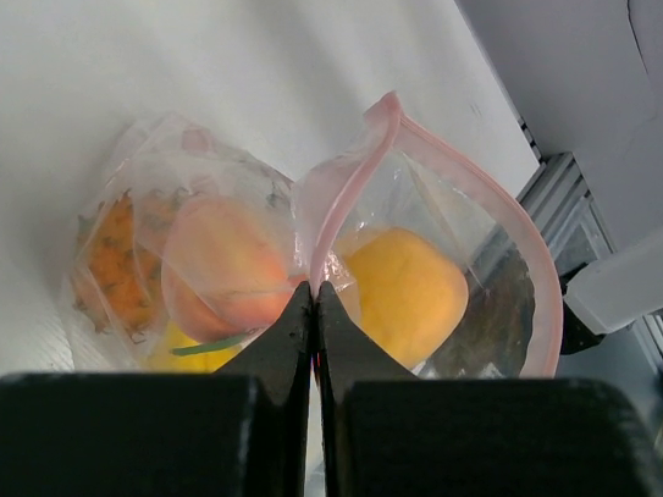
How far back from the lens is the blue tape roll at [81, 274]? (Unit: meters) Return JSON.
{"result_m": null}

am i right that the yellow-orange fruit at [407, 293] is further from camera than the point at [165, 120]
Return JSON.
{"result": false}

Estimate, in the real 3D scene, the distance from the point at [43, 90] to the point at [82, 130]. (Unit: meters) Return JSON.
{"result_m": 0.037}

